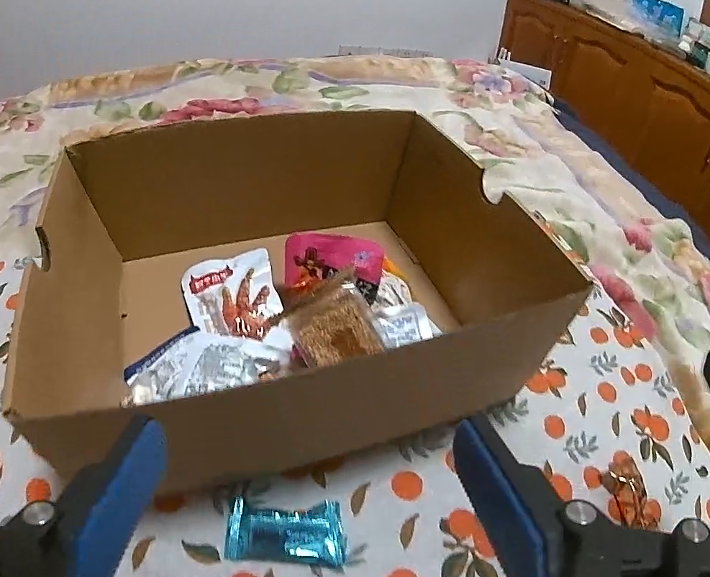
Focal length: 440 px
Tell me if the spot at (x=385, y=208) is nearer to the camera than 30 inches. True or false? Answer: True.
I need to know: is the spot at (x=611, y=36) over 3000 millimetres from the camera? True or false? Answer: False.
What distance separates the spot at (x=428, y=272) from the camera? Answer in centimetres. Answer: Roughly 40.7 centimetres.
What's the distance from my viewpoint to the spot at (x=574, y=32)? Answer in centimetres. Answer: Roughly 134.8 centimetres.
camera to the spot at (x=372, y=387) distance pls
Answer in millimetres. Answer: Roughly 203 millimetres.
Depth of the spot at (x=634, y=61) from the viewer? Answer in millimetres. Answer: Roughly 1137 millimetres.
